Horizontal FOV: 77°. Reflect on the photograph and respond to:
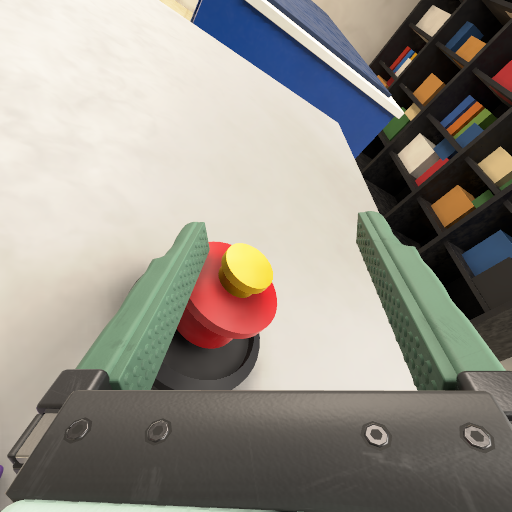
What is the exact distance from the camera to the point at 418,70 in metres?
3.552

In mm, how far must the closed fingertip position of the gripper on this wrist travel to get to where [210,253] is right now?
40

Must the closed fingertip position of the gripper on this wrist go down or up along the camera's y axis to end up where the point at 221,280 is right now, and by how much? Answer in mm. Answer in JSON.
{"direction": "down", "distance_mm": 25}

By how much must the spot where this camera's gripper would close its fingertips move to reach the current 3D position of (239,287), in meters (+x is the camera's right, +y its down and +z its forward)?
(-0.020, 0.028, -0.012)

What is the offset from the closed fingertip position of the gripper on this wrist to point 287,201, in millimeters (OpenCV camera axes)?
(25, -53, 220)

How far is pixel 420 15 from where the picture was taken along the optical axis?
12.567 feet

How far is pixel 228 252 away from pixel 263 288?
25mm

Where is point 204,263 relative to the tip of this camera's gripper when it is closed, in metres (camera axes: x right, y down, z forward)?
(-0.039, 0.016, 0.001)

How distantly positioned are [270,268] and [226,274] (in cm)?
2.6

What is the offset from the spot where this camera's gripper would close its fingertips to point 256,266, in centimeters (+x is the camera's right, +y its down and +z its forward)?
(-1.2, 1.8, -0.5)

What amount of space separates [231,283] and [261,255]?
2.6 centimetres

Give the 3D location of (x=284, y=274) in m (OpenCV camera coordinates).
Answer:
(0.026, 0.017, 0.299)

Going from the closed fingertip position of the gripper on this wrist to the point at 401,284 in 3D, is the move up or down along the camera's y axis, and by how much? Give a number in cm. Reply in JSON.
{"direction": "down", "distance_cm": 2.2}

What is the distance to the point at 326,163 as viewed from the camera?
545mm

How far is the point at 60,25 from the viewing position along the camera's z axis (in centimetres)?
34.6

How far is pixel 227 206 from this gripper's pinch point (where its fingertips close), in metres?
0.156

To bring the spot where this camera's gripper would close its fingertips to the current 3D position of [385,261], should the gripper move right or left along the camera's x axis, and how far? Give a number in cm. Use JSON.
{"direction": "right", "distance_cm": 3.4}

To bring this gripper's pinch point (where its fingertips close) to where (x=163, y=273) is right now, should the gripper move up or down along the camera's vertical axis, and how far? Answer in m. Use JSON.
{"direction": "down", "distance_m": 0.019}

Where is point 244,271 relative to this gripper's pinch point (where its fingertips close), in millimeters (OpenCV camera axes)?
(-18, 20, -11)

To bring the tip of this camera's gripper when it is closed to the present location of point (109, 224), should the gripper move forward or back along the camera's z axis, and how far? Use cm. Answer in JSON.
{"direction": "forward", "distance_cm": 5.7}
